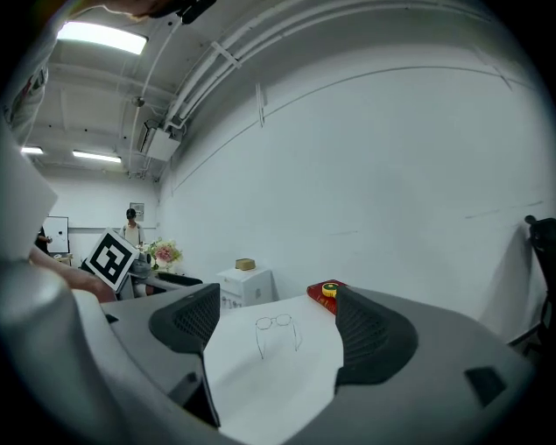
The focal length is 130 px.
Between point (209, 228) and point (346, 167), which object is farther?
point (209, 228)

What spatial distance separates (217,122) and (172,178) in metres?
1.81

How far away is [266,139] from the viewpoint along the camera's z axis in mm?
1028

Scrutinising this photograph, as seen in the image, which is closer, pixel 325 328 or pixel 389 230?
pixel 325 328

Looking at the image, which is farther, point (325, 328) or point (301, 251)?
point (301, 251)

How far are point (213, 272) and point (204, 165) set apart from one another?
142.6 centimetres

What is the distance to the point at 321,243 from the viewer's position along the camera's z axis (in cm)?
77.8

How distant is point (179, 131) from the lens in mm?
1826

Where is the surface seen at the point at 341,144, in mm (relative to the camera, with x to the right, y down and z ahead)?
(393, -488, 709)

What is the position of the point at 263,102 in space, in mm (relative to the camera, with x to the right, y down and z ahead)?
(-153, -1240, 1080)

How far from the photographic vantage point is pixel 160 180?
314.6cm

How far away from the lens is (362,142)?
636 mm

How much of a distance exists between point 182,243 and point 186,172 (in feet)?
4.10

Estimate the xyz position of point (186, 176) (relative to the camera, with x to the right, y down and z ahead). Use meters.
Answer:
(-1.603, -0.801, 1.970)

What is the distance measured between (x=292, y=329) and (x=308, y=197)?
710 millimetres

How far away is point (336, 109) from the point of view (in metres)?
0.70

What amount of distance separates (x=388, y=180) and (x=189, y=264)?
2.49 meters

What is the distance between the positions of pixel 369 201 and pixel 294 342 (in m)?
0.73

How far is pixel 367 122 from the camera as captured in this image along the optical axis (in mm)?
608

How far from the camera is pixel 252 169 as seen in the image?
110.6 centimetres

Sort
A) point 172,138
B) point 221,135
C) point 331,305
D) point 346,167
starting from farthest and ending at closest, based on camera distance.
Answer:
point 172,138
point 221,135
point 346,167
point 331,305

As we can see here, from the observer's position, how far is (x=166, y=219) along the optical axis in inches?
101.64

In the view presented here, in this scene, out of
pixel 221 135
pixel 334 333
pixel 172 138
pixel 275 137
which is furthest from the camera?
pixel 172 138
